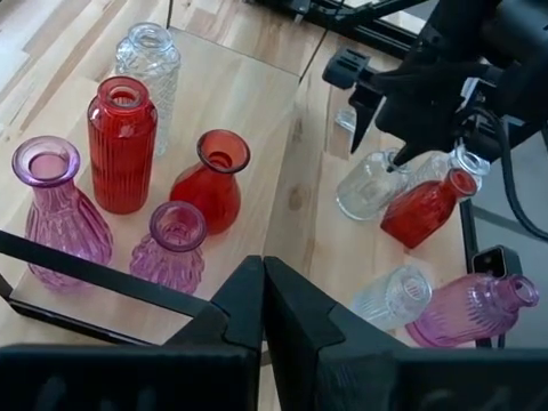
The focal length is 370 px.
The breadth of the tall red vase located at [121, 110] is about 0.047 meters.
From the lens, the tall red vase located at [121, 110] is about 0.254 meters away.
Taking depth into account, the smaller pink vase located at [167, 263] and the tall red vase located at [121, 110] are 0.110 meters apart.
